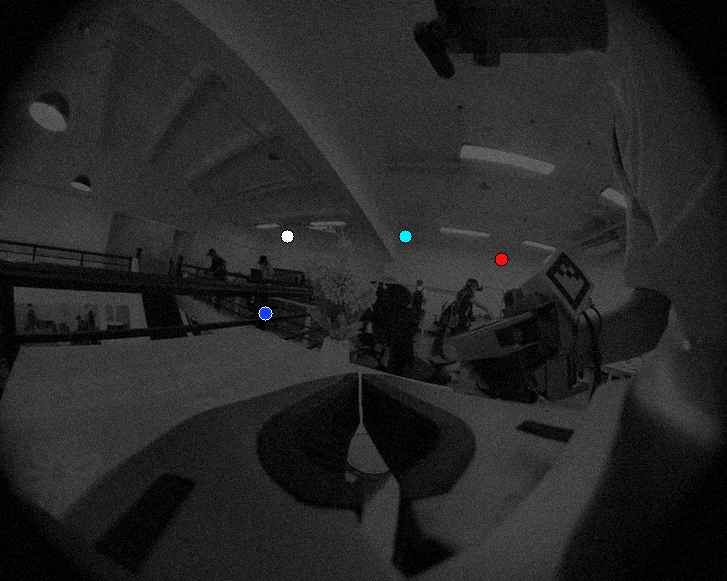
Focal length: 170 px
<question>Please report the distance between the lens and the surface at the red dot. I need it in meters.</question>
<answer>4.78 meters.</answer>
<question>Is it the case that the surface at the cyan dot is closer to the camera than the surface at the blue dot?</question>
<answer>No.</answer>
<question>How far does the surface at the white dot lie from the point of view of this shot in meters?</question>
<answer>5.88 meters.</answer>
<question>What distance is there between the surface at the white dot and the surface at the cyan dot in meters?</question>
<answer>4.17 meters.</answer>
